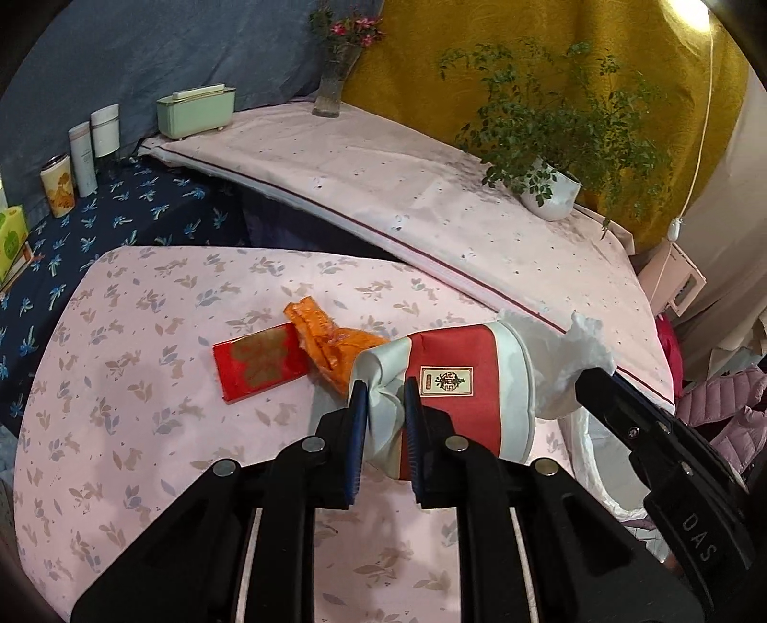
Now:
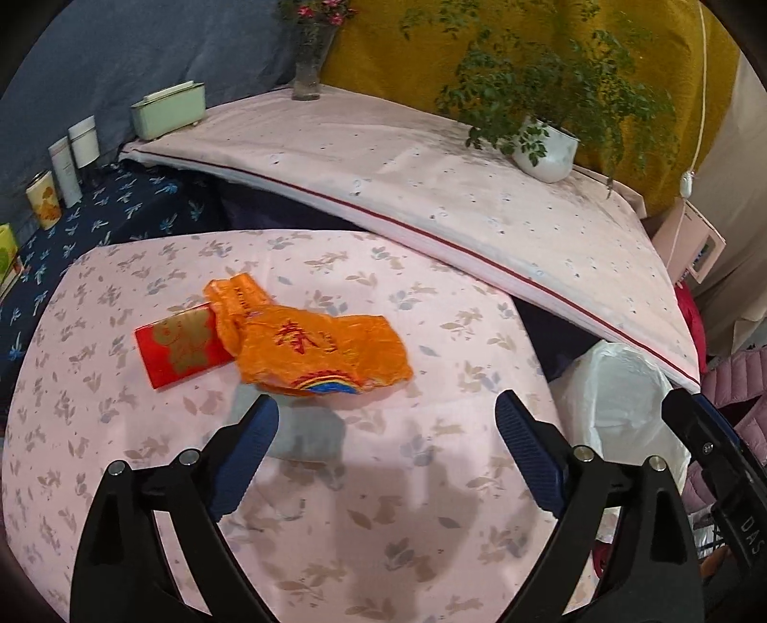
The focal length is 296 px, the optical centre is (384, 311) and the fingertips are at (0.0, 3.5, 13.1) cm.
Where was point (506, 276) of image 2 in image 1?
[520, 311]
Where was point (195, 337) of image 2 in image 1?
[272, 354]
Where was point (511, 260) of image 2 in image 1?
[525, 298]
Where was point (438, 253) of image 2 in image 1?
[465, 287]
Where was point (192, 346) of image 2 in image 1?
[268, 362]
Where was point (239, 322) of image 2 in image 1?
[320, 343]
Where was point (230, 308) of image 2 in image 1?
[313, 330]
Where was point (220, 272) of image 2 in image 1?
[277, 291]
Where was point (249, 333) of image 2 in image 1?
[345, 352]
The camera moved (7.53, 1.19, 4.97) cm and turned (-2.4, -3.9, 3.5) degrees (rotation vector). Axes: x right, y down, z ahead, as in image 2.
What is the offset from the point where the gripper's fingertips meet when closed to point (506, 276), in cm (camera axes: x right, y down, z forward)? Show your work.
Same point in image 1: (520, 311)
Lens distortion: too large to triangulate
Depth: about 33.0 cm
Right of the camera: about 14.6 cm
Down from the camera: about -4.1 cm
From the fingertips = (right, down, depth) - fingertips = (14.6, -4.1, 33.0) - (0.0, 3.5, 13.1) = (14.6, -7.6, 19.9) cm
Between the fingers? no
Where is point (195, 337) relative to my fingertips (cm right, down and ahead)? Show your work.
Same point in image 1: (272, 354)
Lens distortion: too large to triangulate
Depth: about 20.6 cm
Right of the camera: about -15.5 cm
Down from the camera: about 2.1 cm
From the fingertips = (right, down, depth) - fingertips = (-15.5, 2.1, 20.6) - (0.0, 3.5, 13.1) = (-15.5, -1.4, 7.5) cm
Between the fingers? no
